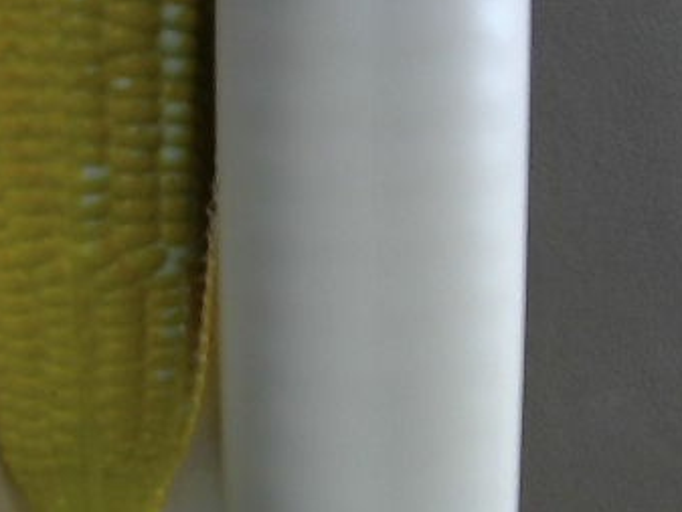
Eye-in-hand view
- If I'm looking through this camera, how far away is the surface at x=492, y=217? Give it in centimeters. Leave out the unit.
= 11.1
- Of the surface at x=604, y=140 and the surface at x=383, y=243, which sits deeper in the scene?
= surface at x=604, y=140
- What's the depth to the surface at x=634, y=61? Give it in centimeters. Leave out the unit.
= 19.3
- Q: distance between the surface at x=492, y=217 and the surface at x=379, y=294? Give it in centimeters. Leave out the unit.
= 1.7
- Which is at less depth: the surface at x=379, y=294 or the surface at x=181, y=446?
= surface at x=379, y=294
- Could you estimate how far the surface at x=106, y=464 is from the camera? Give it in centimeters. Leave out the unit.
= 16.2
